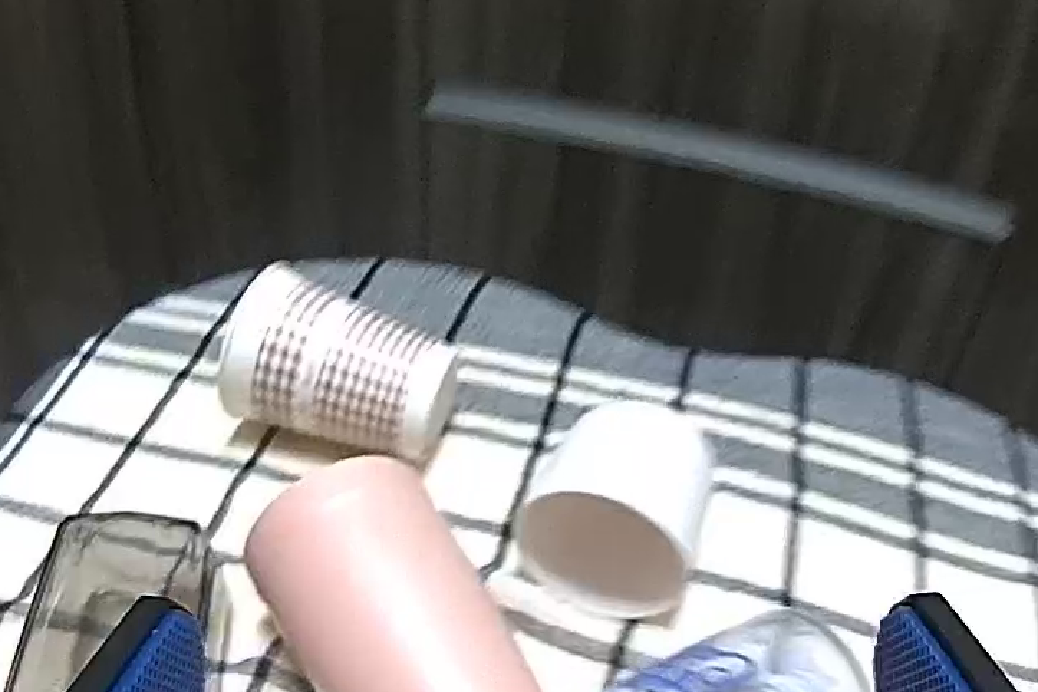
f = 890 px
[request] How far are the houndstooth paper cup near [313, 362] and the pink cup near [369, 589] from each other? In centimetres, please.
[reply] Approximately 12.8 centimetres.
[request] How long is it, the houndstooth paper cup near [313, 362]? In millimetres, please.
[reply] About 101 millimetres, I think.
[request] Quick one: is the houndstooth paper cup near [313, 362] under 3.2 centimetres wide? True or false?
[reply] False.
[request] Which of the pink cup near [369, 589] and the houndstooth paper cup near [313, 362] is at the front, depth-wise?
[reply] Looks like the pink cup.
